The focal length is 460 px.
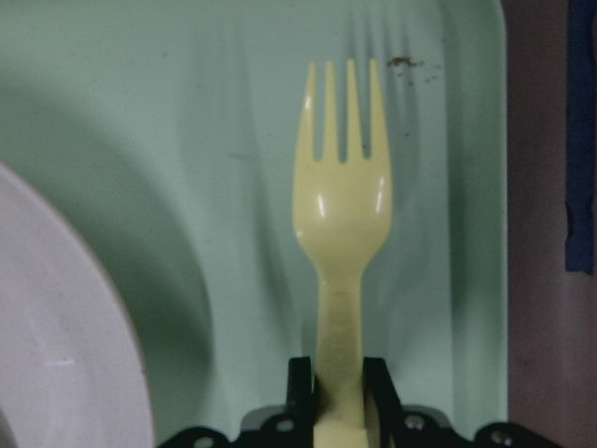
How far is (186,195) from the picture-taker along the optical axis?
0.497 feet

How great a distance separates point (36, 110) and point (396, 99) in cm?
11.5

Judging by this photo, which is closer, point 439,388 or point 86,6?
point 86,6

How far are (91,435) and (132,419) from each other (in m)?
0.028

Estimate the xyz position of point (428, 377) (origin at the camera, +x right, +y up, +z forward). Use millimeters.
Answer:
(47, -56, 165)

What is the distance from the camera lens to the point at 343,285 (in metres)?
0.142

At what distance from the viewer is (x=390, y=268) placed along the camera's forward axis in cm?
15.8

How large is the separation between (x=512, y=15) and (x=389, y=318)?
0.358ft

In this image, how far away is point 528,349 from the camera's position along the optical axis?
0.165 m

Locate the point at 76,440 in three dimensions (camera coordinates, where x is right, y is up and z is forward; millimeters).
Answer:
(-78, -76, 160)

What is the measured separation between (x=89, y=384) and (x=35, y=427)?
0.99 inches

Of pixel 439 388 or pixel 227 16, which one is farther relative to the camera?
pixel 439 388

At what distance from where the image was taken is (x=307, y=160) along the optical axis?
0.141m

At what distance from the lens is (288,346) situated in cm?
16.1

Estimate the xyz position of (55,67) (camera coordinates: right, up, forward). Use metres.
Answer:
(-0.076, 0.049, 0.143)

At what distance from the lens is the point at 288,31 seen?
14.4 centimetres

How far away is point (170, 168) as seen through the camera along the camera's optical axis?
150mm

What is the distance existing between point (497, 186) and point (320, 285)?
0.222ft

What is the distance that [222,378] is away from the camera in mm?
161

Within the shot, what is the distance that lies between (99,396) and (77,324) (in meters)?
0.027
